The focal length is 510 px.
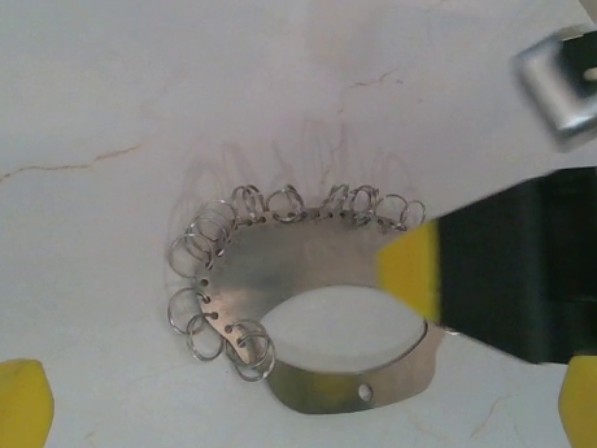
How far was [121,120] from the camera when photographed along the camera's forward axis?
0.289m

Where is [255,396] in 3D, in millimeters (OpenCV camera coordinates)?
(-21, 85, 256)

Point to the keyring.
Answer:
(283, 259)

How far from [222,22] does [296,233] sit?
16.7cm

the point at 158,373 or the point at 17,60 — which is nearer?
the point at 158,373

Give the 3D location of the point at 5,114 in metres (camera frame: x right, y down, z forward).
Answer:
(-0.152, -0.057, 0.260)

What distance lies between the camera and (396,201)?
356 millimetres

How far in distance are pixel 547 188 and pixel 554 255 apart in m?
0.021

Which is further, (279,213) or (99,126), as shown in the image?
(279,213)

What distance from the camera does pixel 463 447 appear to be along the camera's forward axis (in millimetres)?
294

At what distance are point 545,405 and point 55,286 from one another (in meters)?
0.301

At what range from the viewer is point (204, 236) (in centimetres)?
28.0

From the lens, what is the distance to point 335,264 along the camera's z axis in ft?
1.017

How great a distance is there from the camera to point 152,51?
0.319 metres

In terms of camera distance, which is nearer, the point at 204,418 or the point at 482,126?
the point at 204,418

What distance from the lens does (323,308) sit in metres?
0.295

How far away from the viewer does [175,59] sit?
1.068 ft

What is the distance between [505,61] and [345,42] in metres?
0.200
